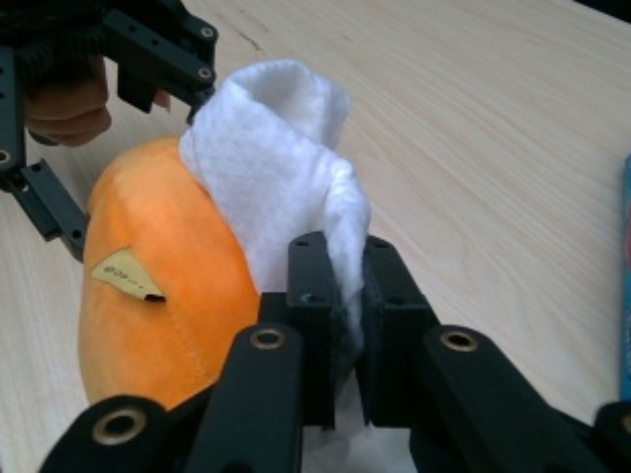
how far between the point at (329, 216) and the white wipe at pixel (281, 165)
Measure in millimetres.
22 mm

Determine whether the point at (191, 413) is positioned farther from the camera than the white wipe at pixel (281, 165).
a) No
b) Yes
a

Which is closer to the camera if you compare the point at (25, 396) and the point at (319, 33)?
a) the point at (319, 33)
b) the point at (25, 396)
b

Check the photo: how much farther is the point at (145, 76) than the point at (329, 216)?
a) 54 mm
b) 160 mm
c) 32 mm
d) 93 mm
d

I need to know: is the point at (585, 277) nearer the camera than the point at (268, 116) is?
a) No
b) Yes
a

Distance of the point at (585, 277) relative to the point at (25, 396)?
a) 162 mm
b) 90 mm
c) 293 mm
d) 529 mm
c

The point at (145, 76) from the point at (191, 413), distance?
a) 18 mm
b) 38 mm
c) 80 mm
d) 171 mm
d

